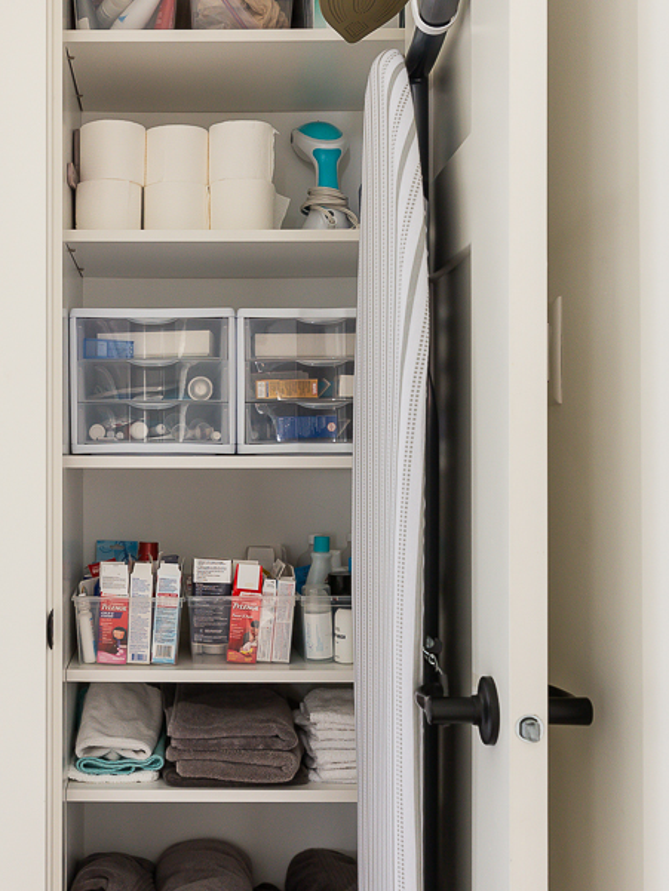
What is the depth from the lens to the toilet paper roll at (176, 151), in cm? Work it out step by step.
Edge pixels: (146, 156), (207, 156)
Actual size across the view ≈ 10.1 cm
Size in pixels = 207 − 146 = 61 px
Focal length ≈ 910 px
Distance from the camera = focal length × actual size / size in pixels = 910 × 10.1 / 61 = 150.7 cm
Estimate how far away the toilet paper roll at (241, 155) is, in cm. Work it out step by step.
Edge pixels: (209, 151), (274, 151)
Actual size across the view ≈ 10.6 cm
Size in pixels = 274 − 209 = 65 px
Distance from the camera = focal length × actual size / size in pixels = 910 × 10.6 / 65 = 148.4 cm
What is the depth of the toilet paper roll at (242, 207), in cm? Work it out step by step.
Edge pixels: (210, 204), (274, 204)
Actual size across the view ≈ 10.4 cm
Size in pixels = 274 − 210 = 64 px
Distance from the camera = focal length × actual size / size in pixels = 910 × 10.4 / 64 = 147.9 cm
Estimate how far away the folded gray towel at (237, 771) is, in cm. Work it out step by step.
Edge pixels: (164, 778), (300, 765)
Actual size across the view ≈ 22.8 cm
Size in pixels = √((300 − 164)² + (778 − 765)²) = 137 px
Distance from the camera = focal length × actual size / size in pixels = 910 × 22.8 / 137 = 151.4 cm
